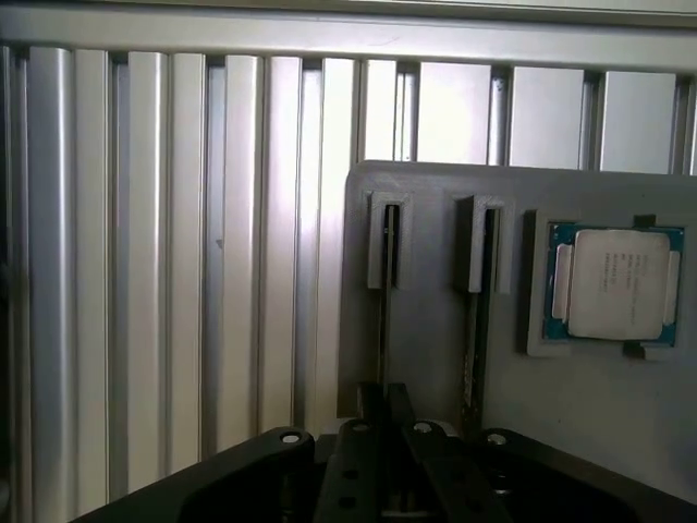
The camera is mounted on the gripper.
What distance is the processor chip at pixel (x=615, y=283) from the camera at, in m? 0.162 m
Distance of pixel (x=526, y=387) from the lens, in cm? 17.7 cm
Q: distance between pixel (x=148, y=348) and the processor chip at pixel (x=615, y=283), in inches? 7.5 in
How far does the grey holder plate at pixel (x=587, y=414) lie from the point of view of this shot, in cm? 17.8 cm
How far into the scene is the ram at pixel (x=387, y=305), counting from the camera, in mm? 160 mm
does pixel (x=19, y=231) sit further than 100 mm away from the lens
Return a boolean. true
